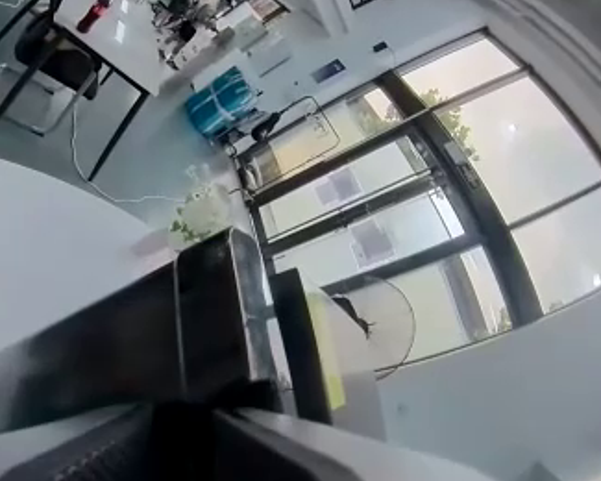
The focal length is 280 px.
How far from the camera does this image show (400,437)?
239.9 centimetres

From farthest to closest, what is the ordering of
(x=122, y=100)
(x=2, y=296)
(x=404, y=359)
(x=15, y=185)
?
(x=404, y=359) → (x=122, y=100) → (x=15, y=185) → (x=2, y=296)

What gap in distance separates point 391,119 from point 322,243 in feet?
6.184

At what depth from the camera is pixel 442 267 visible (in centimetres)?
307.4

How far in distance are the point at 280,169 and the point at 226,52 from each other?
7.804 ft

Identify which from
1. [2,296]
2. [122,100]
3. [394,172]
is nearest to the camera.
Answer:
[2,296]

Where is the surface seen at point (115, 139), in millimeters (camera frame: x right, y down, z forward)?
(-995, -615, 1312)

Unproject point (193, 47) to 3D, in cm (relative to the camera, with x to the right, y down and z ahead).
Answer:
(-166.9, -365.0, 443.8)

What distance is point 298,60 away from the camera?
4.235 m

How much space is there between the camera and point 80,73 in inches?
41.12

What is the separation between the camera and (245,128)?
13.019 ft

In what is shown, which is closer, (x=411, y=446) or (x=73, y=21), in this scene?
(x=73, y=21)

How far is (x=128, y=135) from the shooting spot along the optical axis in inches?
80.93

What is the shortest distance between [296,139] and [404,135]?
1.438m

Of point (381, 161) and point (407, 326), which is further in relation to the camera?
point (381, 161)

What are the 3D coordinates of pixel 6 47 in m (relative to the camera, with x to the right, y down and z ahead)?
(-1.809, -1.476, 1.011)

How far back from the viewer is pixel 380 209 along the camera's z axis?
347.3 centimetres

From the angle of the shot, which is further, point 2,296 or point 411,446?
point 411,446

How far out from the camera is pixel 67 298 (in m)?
0.418

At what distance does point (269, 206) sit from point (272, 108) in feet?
4.976

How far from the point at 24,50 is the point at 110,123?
1.101m

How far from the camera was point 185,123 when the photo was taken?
3289 millimetres

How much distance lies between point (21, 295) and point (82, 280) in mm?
149
